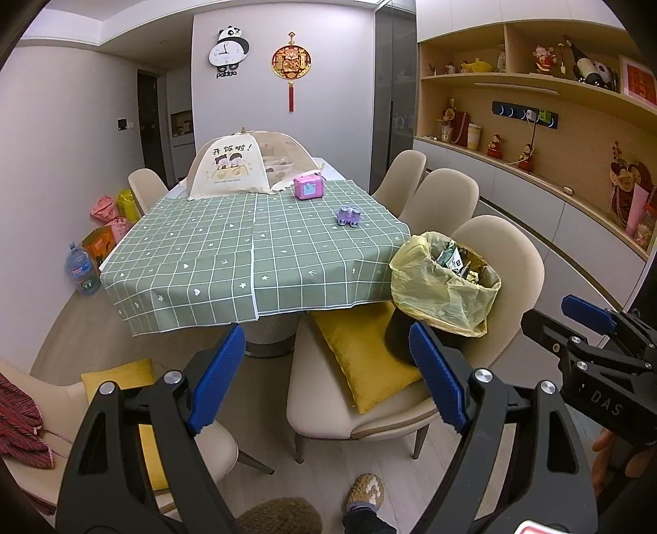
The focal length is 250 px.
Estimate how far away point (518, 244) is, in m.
0.455
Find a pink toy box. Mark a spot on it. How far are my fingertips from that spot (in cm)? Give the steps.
Where the fingertips would meet: pixel (325, 328), depth ≈ 13.1 cm
Pink toy box: pixel (308, 186), depth ≈ 85.8 cm
Forward = object depth − fingertip depth = 85.8 − 13.1 = 72.7 cm
Right of the fingertips ≈ -5.9 cm
Down from the fingertips ≈ -30.1 cm
Straight-line distance = √(forward² + right² + down²) = √(72.7² + (-5.9)² + (-30.1)²) = 78.9 cm
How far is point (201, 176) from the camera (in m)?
0.941
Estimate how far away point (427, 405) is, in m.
0.492
